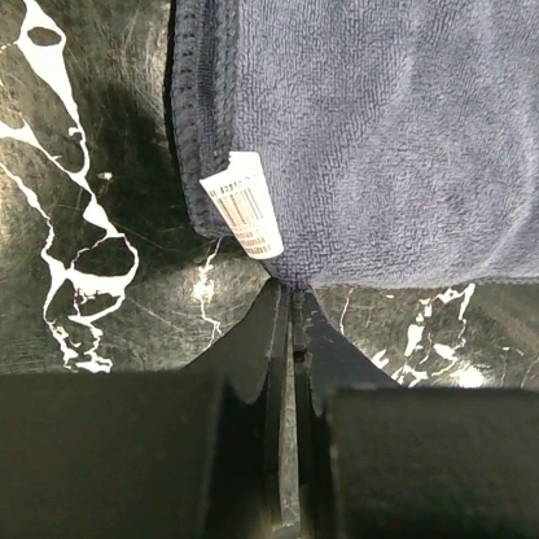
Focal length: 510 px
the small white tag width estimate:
1.4 cm
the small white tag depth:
13.0 cm
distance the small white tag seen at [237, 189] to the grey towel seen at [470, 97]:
8.7 cm
